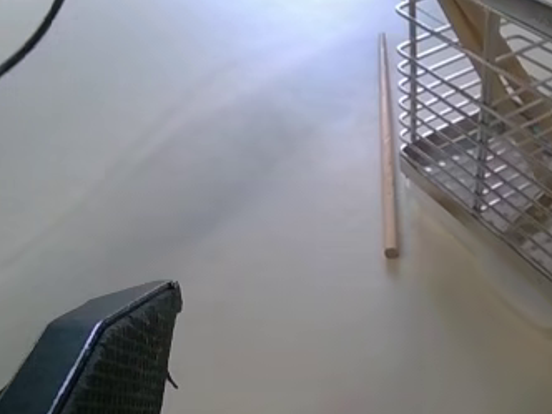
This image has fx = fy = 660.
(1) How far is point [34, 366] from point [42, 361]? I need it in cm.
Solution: 0.1 cm
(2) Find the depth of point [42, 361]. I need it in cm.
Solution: 7.1 cm
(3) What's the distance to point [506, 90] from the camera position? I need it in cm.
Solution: 30.8 cm
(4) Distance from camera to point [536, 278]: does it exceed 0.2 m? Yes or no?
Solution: Yes
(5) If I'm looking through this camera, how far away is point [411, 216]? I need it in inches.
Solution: 14.4 in
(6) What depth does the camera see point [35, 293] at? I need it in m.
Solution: 0.363 m
